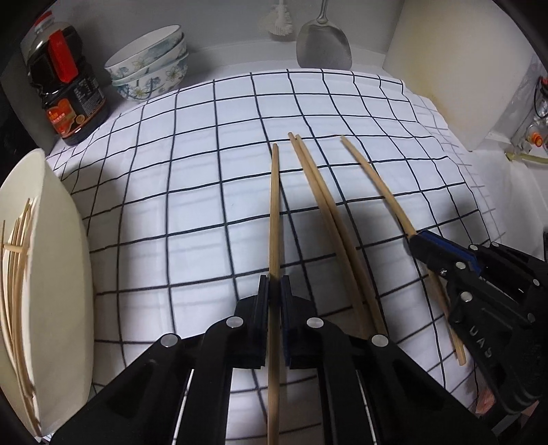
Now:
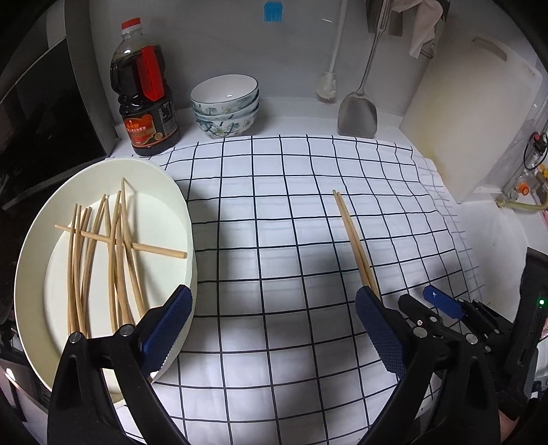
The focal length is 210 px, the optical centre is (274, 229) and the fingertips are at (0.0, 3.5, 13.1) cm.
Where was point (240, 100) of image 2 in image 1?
[154, 48]
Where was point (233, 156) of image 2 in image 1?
[152, 117]
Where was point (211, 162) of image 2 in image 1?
[128, 131]
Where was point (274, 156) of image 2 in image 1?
[204, 105]
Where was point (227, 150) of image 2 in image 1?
[147, 112]
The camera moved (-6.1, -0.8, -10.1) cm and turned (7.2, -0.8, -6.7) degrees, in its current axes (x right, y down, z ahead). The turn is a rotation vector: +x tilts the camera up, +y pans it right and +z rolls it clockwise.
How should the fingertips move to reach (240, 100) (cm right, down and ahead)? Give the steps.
Same point in image 1: (154, 48)
Lens distortion: too large to triangulate
Estimated depth ~ 26.8 cm
Right of the camera ~ -4.9 cm
Down from the camera ~ -19.1 cm
From the fingertips = (right, down, depth) - fingertips = (-4.9, -19.1, 26.8) - (0.0, 3.5, 13.1) = (-4.9, -22.6, 13.7) cm
Between the fingers? no
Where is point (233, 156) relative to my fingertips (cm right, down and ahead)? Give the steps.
Same point in image 1: (152, 117)
Lens distortion: too large to triangulate
Estimated depth ~ 31.0 cm
Right of the camera ~ -6.4 cm
Down from the camera ~ -11.3 cm
From the fingertips = (right, down, depth) - fingertips = (-6.4, -11.3, 31.0) - (0.0, 3.5, 13.1) = (-6.4, -14.8, 17.9) cm
Between the fingers? no
